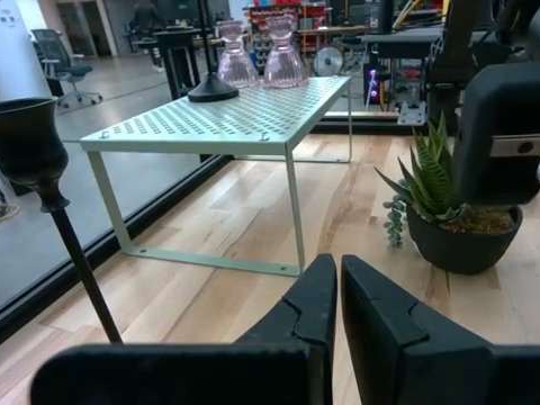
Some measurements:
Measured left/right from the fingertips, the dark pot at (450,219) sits 4.9 in right.
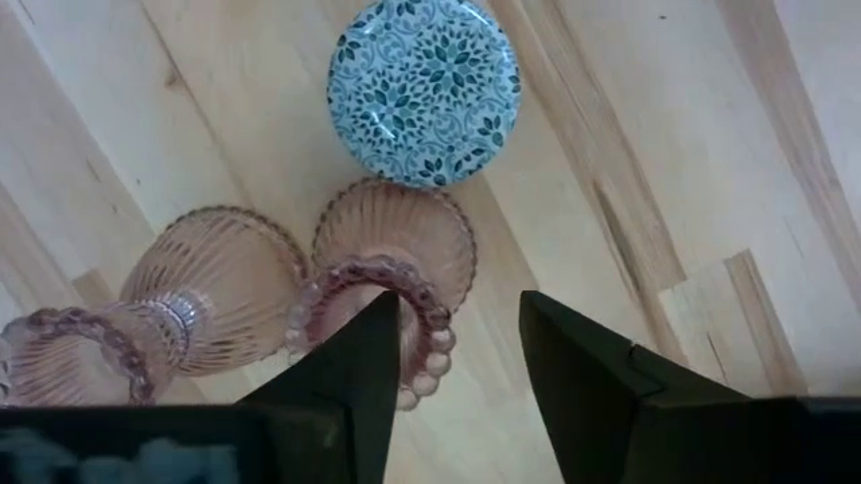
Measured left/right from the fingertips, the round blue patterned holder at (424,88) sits 0.5 in left.
